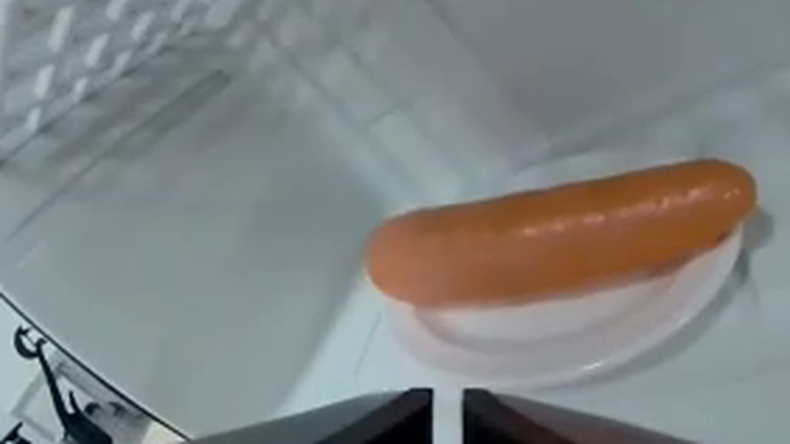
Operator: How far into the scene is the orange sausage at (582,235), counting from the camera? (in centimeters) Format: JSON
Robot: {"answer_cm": 15}
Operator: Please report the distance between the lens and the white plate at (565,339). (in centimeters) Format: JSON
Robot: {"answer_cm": 16}
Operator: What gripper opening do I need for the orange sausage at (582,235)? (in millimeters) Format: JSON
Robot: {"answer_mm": 43}
